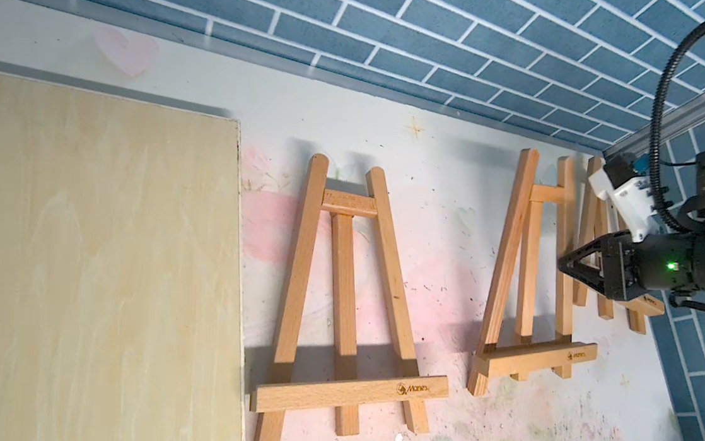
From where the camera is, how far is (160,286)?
1.250 ft

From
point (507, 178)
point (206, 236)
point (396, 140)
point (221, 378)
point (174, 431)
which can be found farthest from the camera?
point (507, 178)

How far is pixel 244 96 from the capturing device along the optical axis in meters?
0.49

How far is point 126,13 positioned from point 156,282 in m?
0.27

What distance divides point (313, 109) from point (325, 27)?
0.289ft

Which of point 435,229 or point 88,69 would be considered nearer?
point 88,69

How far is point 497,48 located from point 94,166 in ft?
1.54

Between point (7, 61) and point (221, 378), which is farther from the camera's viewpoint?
point (7, 61)

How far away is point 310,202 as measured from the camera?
450mm

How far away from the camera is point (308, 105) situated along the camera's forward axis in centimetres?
52.0

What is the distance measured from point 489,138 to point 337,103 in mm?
258

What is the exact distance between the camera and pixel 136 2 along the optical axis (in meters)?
0.48

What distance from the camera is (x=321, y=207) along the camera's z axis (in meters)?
0.45

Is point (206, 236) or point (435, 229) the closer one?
point (206, 236)

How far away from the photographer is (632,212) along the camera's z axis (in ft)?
1.38

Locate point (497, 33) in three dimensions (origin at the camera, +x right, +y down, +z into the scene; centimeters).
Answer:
(18.5, -21.9, 52.8)

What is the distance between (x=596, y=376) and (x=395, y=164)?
42.4 centimetres

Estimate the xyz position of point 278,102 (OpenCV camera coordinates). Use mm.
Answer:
(-81, -123, 505)

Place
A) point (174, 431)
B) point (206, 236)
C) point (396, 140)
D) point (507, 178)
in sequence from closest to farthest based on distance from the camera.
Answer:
point (174, 431) → point (206, 236) → point (396, 140) → point (507, 178)

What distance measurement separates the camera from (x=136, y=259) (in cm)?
38.1

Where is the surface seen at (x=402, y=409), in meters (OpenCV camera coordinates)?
(0.055, 0.191, 0.442)

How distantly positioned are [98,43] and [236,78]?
123 millimetres

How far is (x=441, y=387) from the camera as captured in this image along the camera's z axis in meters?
0.42
